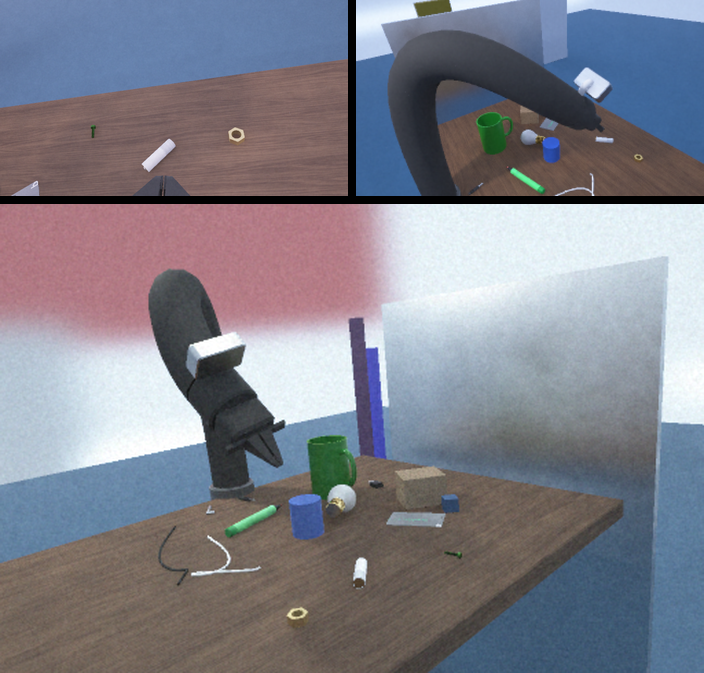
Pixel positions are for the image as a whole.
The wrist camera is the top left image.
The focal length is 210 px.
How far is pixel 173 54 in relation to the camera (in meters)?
1.53

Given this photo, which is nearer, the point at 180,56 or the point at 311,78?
the point at 311,78

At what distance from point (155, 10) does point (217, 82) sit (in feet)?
6.06

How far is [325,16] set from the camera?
4.798 ft

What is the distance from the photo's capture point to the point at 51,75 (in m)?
1.67

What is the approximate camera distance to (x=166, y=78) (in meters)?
1.39

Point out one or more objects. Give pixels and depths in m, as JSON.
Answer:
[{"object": "bolt", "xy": [93, 130], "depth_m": 0.346}, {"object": "nut", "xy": [237, 132], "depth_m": 0.292}, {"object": "battery", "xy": [158, 155], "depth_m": 0.284}]

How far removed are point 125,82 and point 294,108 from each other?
1.24m

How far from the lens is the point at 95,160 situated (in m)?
0.31

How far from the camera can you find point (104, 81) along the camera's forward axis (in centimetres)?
149.2

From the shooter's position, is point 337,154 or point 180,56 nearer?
point 337,154

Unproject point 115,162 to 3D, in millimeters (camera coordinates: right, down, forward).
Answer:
(-84, 92, 306)

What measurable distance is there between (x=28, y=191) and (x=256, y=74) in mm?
389

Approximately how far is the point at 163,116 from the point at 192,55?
1.19 metres

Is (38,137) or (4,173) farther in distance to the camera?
(38,137)

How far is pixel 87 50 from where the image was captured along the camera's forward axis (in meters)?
1.81

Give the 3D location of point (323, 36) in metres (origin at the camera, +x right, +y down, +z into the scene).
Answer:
(0.934, -0.386, 1.343)

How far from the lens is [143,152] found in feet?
1.01
